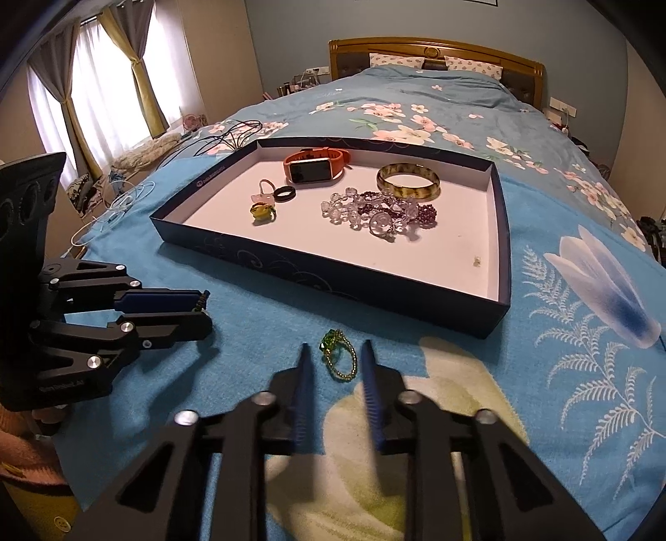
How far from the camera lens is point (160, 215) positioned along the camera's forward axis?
210 mm

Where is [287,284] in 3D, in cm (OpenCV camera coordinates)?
(-3.1, -0.3, 16.4)

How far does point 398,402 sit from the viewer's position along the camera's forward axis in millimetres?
77

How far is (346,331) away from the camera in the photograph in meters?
0.14

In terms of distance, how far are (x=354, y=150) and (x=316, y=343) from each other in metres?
0.22

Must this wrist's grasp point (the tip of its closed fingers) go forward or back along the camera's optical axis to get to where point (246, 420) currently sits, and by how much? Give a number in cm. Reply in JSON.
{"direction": "back", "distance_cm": 6.3}

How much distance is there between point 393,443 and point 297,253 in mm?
104

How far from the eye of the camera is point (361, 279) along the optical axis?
0.13 m

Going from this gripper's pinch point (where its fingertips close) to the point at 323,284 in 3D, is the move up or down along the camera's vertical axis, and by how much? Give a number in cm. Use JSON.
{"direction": "up", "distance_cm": 3.9}

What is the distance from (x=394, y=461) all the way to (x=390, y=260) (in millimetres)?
122

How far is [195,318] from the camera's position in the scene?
0.12 m

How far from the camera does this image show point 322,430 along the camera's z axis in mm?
106

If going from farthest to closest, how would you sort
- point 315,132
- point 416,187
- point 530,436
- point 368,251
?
point 315,132, point 416,187, point 368,251, point 530,436

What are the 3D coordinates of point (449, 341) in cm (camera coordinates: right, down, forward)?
(6.1, 2.8, 12.5)

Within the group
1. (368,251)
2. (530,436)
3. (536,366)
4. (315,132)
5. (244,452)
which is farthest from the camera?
(315,132)

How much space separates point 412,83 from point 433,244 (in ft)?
5.38

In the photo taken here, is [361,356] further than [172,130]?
No

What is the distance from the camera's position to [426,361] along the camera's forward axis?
0.12 m

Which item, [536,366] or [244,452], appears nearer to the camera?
[244,452]

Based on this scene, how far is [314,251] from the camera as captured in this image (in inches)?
7.11

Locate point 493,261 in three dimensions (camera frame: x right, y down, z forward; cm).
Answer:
(10.9, -1.8, 15.1)

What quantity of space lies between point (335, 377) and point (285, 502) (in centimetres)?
6.9

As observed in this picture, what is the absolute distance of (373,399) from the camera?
84 millimetres

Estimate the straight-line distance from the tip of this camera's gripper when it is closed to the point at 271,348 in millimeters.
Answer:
37

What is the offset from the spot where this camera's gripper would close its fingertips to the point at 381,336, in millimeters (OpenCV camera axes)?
(24, -11, 4)

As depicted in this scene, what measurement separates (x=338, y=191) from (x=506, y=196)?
0.556ft

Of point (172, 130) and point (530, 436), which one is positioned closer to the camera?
point (530, 436)
